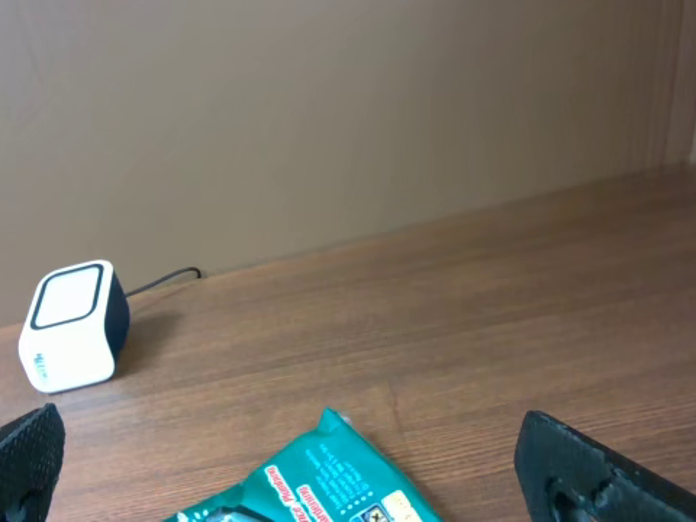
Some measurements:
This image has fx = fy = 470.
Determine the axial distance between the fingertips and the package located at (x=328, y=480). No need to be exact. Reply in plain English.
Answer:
Estimated 120 mm.
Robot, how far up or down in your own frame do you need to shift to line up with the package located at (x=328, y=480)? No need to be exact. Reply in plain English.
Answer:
A correction of 155 mm down.
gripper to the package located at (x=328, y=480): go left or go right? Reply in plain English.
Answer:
That's right.
